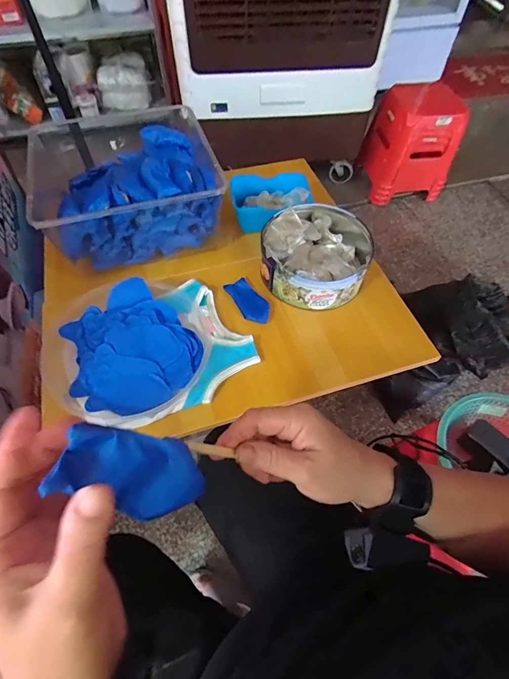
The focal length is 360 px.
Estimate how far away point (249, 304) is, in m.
0.620
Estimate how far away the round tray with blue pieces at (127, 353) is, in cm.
54.7
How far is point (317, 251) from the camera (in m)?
0.605
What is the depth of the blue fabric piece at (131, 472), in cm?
22.0
